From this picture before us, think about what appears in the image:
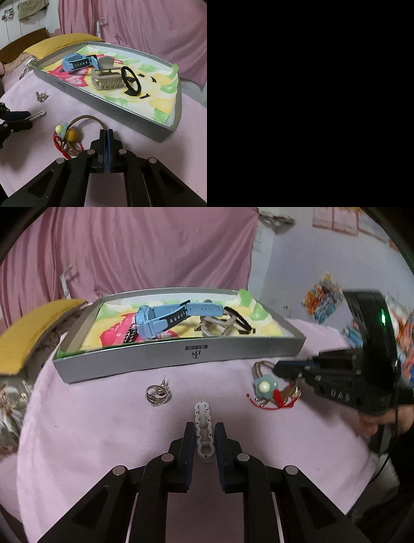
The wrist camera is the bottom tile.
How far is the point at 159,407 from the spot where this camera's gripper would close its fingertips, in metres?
0.044

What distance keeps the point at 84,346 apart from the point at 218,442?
22.3 cm

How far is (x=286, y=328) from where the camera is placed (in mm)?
245

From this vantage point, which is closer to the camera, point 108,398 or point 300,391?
point 108,398

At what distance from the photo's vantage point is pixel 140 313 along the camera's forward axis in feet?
0.546

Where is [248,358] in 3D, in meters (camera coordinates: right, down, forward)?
(0.057, -0.038, 0.201)

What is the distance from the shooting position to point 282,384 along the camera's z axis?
0.180m

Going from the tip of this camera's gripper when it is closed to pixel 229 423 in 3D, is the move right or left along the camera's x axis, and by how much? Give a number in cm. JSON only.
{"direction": "right", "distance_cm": 2.1}

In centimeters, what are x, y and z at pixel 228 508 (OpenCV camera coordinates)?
(1.7, 8.6, 8.8)

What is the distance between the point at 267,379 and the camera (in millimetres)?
154

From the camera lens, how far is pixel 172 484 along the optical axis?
2.37 inches

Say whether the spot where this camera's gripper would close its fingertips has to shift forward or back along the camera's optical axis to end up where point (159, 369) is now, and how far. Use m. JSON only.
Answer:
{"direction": "forward", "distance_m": 0.038}

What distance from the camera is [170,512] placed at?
0.083 meters

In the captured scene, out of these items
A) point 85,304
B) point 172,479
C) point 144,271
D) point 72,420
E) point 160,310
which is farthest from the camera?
point 144,271

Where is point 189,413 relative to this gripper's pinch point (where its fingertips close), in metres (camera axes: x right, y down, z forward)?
(-0.013, -0.011, 0.007)

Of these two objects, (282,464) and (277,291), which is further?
(277,291)

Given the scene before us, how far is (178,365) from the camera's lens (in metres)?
0.175

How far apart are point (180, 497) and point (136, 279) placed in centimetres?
133.5

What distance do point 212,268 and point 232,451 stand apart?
1.349m

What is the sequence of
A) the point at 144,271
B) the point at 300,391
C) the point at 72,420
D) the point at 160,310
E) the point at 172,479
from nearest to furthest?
the point at 172,479
the point at 72,420
the point at 300,391
the point at 160,310
the point at 144,271

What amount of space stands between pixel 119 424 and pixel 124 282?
1278 millimetres

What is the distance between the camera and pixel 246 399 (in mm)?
156

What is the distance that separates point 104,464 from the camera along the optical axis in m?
0.096

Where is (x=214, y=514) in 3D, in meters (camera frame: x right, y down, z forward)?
(0.007, 0.088, 0.085)

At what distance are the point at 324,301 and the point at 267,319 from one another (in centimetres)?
89.0

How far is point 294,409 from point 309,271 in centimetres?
120.3

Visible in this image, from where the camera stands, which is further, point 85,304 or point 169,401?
point 85,304
